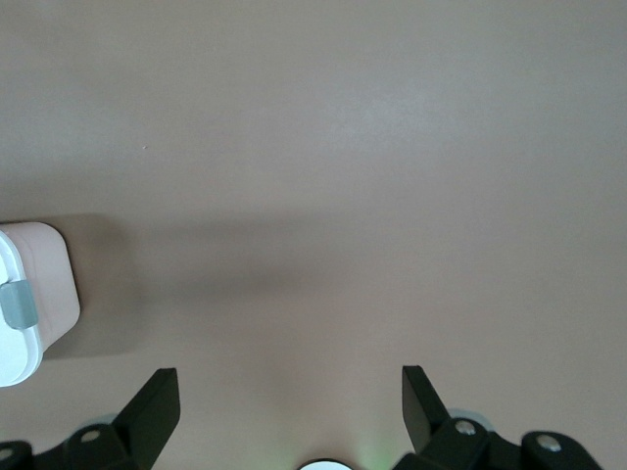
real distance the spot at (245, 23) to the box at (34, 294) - 49 centimeters
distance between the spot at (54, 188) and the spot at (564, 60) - 82 centimeters
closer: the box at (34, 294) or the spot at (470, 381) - the box at (34, 294)
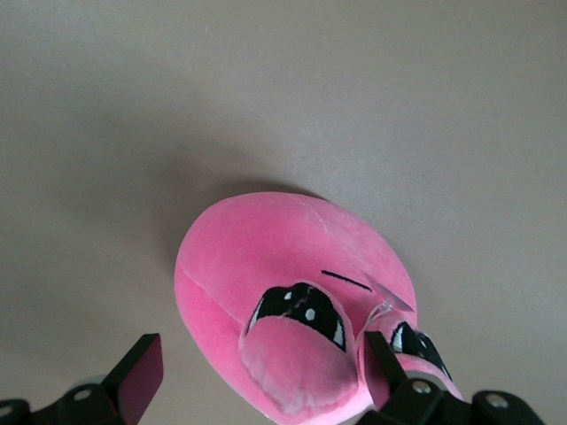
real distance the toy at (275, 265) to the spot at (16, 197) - 25 centimeters
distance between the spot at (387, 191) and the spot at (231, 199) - 14 centimeters
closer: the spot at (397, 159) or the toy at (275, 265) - the toy at (275, 265)
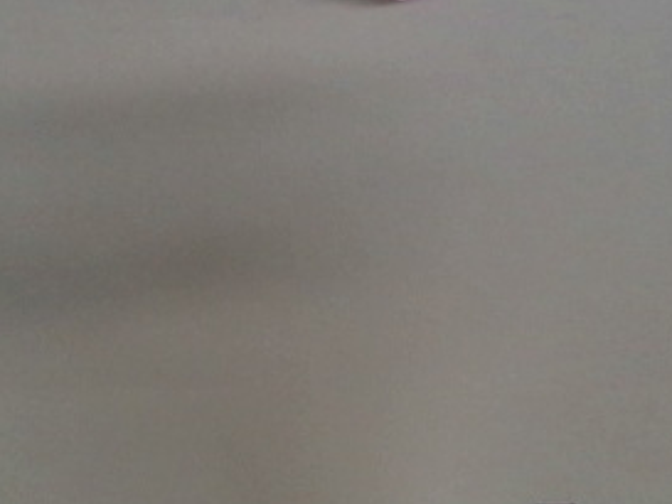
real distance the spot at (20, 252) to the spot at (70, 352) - 8 centimeters
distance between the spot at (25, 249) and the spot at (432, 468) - 32 centimeters
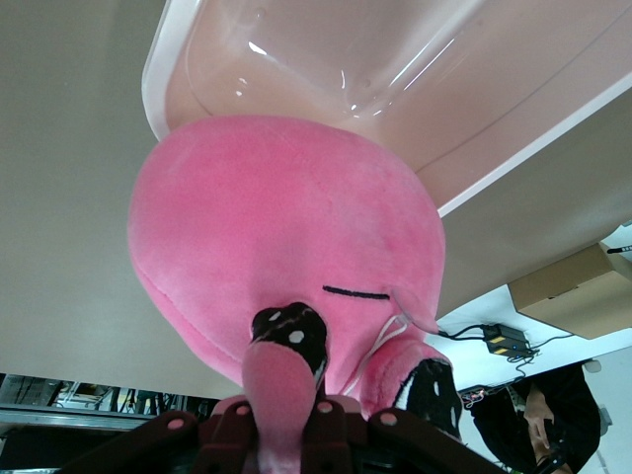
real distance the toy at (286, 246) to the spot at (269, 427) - 9 centimeters
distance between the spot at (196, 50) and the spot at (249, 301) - 21 centimeters
